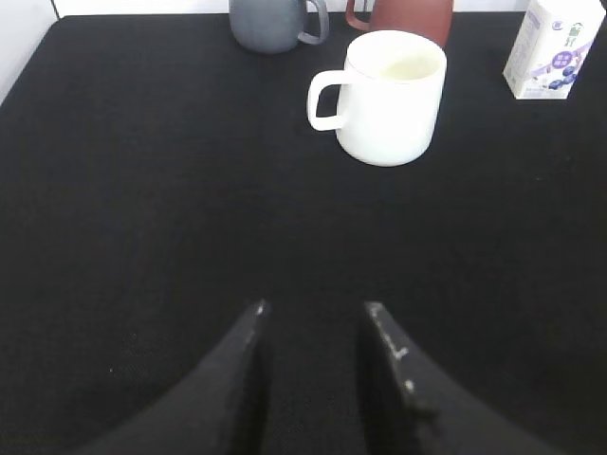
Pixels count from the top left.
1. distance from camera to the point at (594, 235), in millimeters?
368
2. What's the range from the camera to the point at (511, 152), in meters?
0.433
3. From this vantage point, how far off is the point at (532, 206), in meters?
0.387
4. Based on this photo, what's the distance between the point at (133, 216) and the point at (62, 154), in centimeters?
10.7
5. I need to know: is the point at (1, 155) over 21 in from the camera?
No
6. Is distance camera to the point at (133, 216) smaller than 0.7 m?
Yes
